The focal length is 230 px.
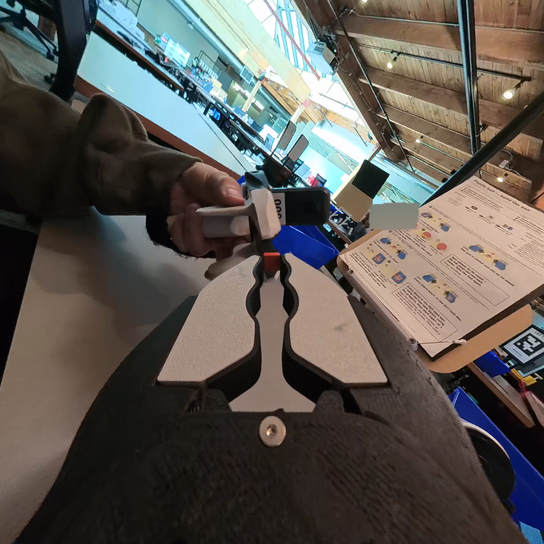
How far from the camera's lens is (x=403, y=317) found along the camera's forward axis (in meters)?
0.48

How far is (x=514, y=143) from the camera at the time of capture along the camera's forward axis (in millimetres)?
3979

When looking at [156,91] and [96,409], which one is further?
[156,91]

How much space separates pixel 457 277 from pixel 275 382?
46.0 centimetres

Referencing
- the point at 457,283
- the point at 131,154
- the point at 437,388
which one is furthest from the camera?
the point at 457,283

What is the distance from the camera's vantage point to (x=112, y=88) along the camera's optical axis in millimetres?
632

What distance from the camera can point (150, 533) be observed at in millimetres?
38

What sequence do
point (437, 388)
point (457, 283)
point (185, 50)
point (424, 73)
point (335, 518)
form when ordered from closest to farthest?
point (335, 518), point (437, 388), point (457, 283), point (424, 73), point (185, 50)

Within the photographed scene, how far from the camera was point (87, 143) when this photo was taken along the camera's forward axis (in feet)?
0.75

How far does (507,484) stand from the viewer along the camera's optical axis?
235 mm

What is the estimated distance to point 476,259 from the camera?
1.631 ft

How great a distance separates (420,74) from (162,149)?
6.08 meters

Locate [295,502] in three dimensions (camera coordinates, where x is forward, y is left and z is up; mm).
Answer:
(41, -4, -41)

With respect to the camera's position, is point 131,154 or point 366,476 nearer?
point 366,476

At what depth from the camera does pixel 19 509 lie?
116 millimetres

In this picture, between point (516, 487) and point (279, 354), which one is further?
point (516, 487)

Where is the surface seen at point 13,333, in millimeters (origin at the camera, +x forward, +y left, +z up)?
(169, 191, -45)

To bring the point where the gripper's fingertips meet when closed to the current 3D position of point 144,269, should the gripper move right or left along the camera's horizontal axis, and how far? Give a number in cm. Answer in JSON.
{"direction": "left", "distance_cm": 16.0}

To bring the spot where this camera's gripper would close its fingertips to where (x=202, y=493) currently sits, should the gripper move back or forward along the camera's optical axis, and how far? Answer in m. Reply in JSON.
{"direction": "back", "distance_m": 0.103}

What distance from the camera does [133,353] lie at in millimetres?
71

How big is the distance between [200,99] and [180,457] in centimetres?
635.6

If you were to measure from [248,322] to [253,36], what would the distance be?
22.540 ft

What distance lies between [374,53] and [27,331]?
6.62 m

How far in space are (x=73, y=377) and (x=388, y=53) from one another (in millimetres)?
6362

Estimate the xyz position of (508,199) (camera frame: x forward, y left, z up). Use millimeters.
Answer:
(560, -581, 178)

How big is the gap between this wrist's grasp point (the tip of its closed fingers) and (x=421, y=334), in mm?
448

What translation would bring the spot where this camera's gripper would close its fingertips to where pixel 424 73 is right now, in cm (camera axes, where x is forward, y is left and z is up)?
(402.1, -277.4, 361.4)
